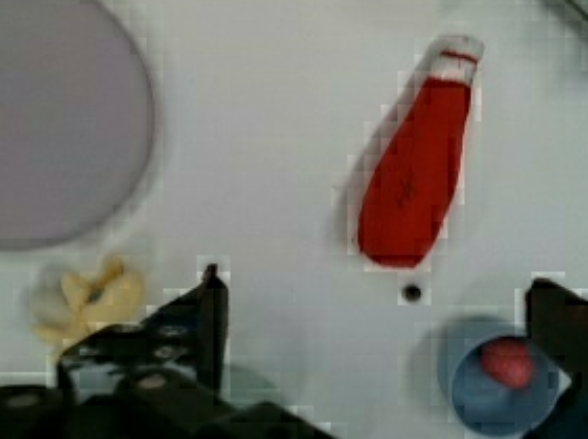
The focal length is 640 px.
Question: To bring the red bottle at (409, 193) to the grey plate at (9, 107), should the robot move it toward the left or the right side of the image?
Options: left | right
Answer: left

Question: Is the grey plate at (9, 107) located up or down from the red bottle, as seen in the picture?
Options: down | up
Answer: up

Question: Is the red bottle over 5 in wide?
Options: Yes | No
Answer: No

